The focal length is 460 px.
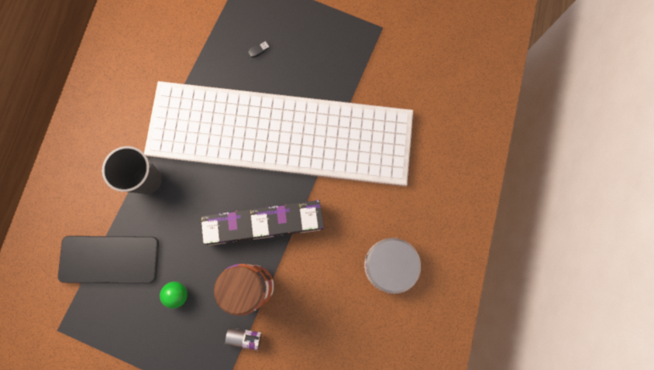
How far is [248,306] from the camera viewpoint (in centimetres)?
59.1

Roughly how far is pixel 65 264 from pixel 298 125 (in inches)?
16.94

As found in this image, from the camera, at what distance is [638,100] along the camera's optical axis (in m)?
0.646

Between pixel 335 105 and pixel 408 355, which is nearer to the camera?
pixel 408 355

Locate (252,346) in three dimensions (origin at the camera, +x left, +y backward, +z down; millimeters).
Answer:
(112, -685, 243)

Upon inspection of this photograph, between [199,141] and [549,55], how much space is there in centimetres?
78.6

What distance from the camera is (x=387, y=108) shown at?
2.516 ft

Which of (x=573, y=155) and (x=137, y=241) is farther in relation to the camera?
(x=573, y=155)

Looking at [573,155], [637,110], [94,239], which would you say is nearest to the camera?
[637,110]

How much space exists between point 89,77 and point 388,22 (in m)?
0.531

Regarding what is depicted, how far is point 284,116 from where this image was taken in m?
0.759

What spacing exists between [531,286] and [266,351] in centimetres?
48.4

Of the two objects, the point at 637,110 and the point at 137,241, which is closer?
the point at 637,110

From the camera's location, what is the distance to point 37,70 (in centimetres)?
90.7

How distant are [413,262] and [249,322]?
0.273m

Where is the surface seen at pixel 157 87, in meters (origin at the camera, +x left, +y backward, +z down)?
(0.285, -0.768, -0.164)

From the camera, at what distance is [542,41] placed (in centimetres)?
108.2

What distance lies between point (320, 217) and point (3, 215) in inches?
26.50

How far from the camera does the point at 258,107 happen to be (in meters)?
0.761

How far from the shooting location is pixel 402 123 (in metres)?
0.763

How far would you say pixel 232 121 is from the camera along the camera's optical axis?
0.756 meters

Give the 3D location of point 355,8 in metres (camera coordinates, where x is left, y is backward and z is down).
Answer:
(-0.051, -0.818, -0.318)

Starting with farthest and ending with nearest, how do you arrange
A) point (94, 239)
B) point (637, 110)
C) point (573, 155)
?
1. point (573, 155)
2. point (94, 239)
3. point (637, 110)
